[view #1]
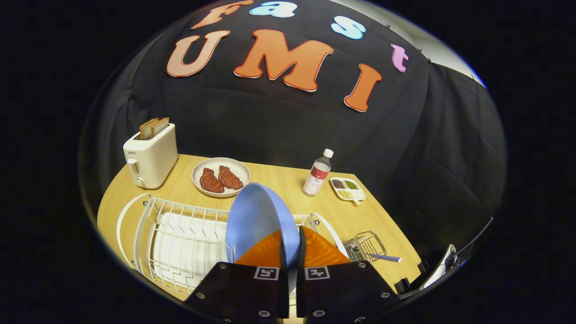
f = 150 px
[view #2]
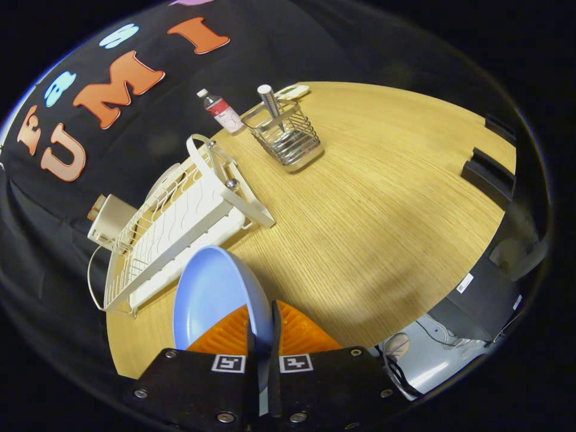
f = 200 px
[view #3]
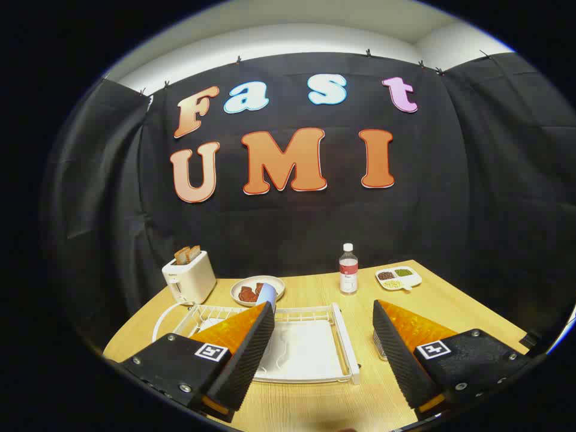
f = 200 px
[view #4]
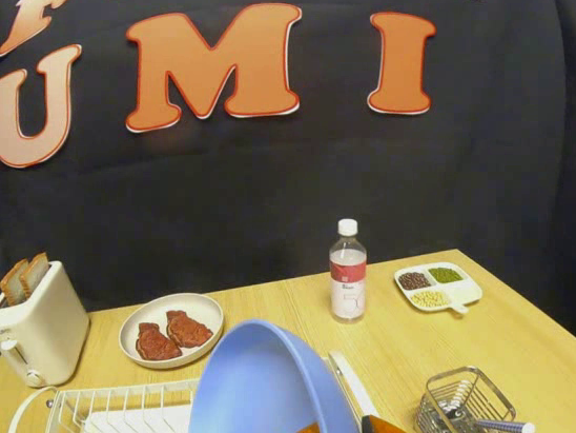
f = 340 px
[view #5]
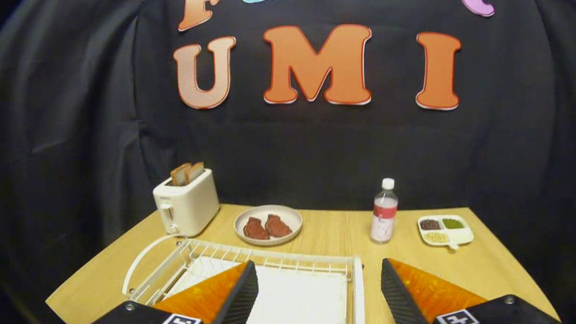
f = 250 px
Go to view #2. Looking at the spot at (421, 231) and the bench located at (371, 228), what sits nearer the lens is the spot at (421, 231).
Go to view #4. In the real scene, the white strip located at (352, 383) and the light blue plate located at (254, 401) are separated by 13.9cm, point to point.
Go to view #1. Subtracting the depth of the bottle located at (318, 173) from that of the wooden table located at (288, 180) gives 10.4cm.
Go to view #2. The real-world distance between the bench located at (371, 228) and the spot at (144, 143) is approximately 81.0cm.
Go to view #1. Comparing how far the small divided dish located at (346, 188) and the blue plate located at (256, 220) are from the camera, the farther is the small divided dish.
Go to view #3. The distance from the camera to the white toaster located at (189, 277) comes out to 51.9cm.
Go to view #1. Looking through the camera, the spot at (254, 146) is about 60.9cm away.
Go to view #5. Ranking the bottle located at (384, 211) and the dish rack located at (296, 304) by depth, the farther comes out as the bottle.
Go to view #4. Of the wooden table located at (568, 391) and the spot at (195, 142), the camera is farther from the spot at (195, 142).
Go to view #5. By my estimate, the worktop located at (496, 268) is 35.0cm from the camera.
